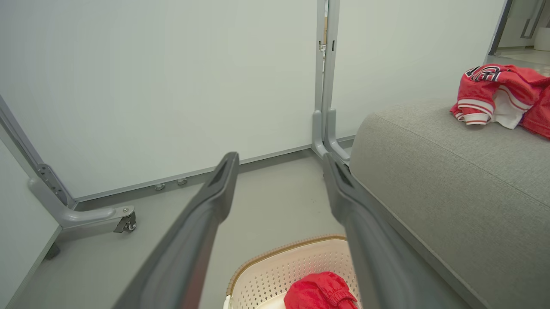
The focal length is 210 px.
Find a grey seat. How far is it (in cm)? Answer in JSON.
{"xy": [455, 176], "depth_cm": 38.8}
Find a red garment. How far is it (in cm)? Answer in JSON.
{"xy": [319, 292], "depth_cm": 42.9}
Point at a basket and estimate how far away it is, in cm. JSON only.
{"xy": [262, 280], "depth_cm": 44.4}
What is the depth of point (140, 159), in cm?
72.2
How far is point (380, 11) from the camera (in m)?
0.750
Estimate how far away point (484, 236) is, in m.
0.344
